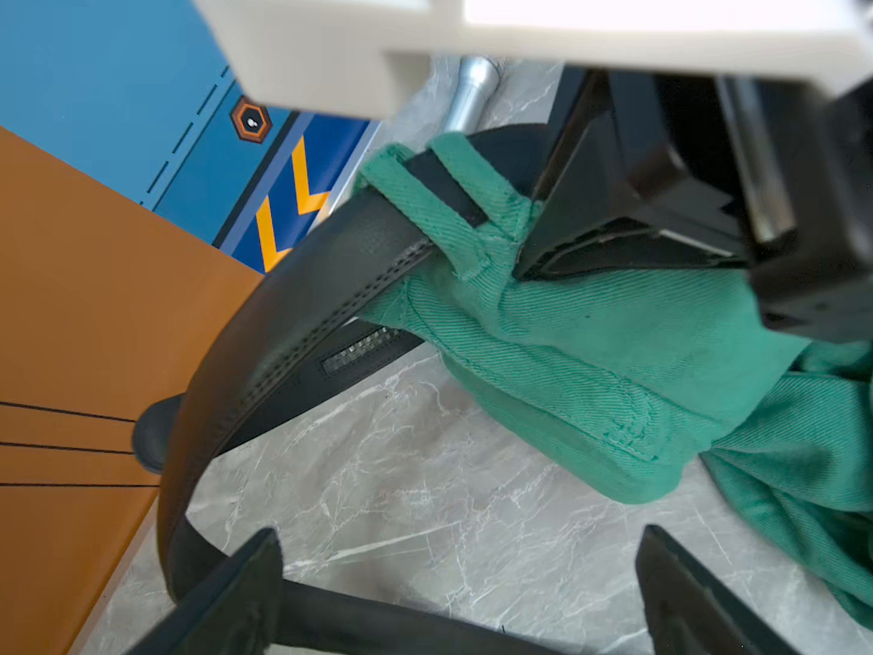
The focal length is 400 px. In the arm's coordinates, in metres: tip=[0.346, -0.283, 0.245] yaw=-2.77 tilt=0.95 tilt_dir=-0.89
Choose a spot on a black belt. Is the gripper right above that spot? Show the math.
Black belt: pixel (285, 317)
Where the gripper would land: (588, 522)
Gap right in the picture ≈ -0.057 m
Gap up in the picture ≈ 0.062 m
Picture right, in the arm's axes = (cos(yaw), sin(yaw)) = (cos(-2.77), sin(-2.77)) = (-0.932, -0.363)
Picture up, in the arm's axes = (-sin(yaw), cos(yaw)) = (0.363, -0.932)
Move = gap right × picture right + gap up × picture up = -0.057 × (-0.932, -0.363) + 0.062 × (0.363, -0.932) = (0.076, -0.037) m
Goal = tip + move = (0.346, -0.283) + (0.076, -0.037) = (0.422, -0.320) m
Distance to move = √(0.076² + (-0.037)²) = 0.085 m
Lined up (within 0.02 m)? 0.085 ≥ 0.02, so no
